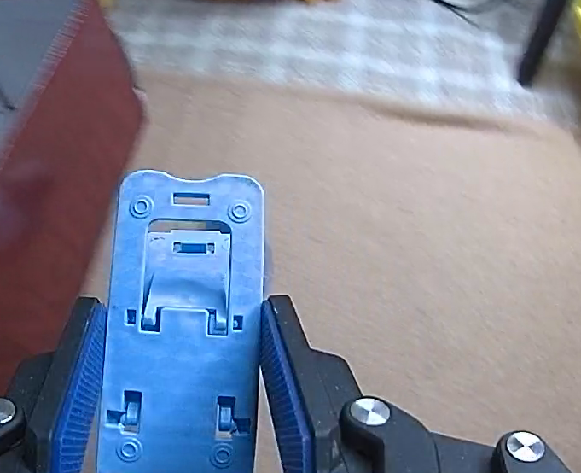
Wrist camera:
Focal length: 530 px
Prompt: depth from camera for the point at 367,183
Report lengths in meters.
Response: about 0.279 m

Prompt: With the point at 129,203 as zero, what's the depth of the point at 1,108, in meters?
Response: about 0.179 m

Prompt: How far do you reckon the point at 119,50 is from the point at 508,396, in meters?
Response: about 0.255 m

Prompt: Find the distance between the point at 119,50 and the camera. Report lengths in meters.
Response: about 0.244 m

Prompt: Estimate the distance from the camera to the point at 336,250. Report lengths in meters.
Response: about 0.262 m

